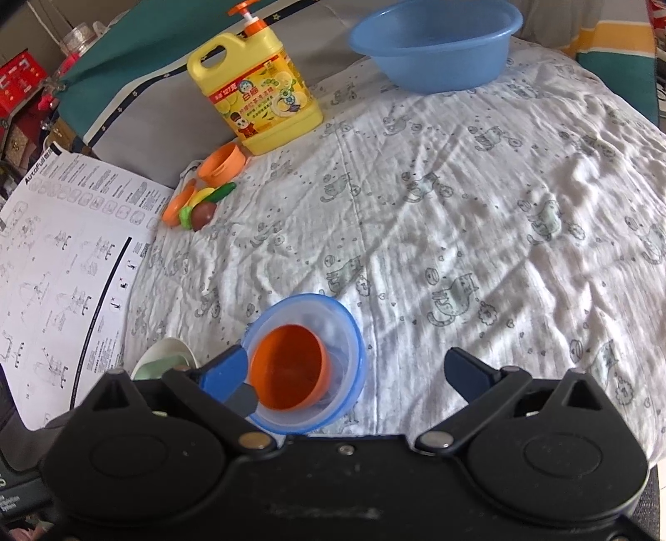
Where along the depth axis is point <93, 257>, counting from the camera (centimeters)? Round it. Approx. 50 cm
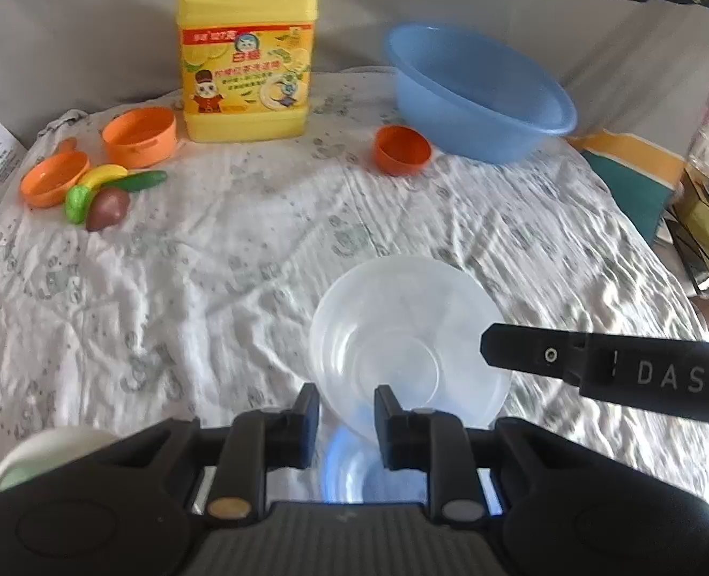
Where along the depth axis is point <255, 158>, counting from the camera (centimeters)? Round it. Approx. 42 cm
